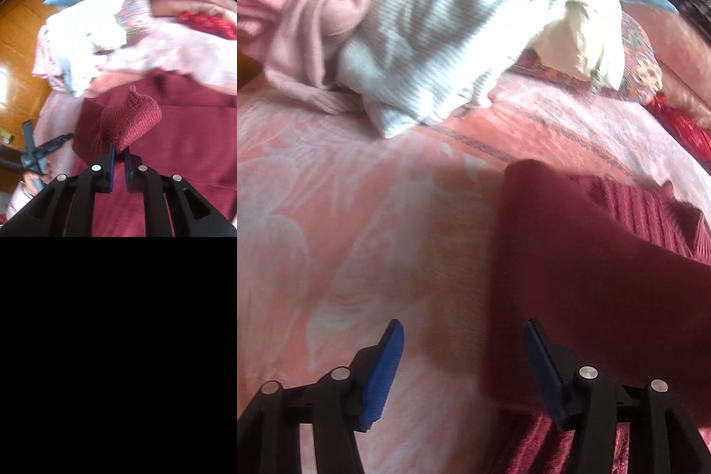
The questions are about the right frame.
Check if the spot at pixel column 320, row 363 is closer to camera than the spot at pixel column 453, row 248.
(a) No
(b) Yes
-> (b)
Depth reading at the pink bedspread located at column 297, row 232?
(a) 7.8 centimeters
(b) 37.0 centimeters
(c) 80.5 centimeters
(d) 17.0 centimeters
-> (d)
which of the spot at pixel column 401, row 187 and the spot at pixel column 590, row 69 does the camera see from farther away
(a) the spot at pixel column 590, row 69
(b) the spot at pixel column 401, row 187
-> (a)
In this picture, how far from the camera is the spot at pixel column 525, row 110?
(a) 30.9 centimeters
(b) 50.8 centimeters
-> (a)
i need the depth for the spot at pixel column 335, row 57
(a) 8.6 centimeters
(b) 23.0 centimeters
(c) 37.6 centimeters
(d) 14.1 centimeters
-> (b)
Find the distance between the spot at pixel column 476, row 99 and the camera.
(a) 27.2 centimeters
(b) 12.7 centimeters
(c) 58.3 centimeters
-> (a)
How far off is the spot at pixel column 476, row 99 from the pink bedspread located at column 297, row 232?
(a) 23.8 centimeters
(b) 12.1 centimeters
-> (a)
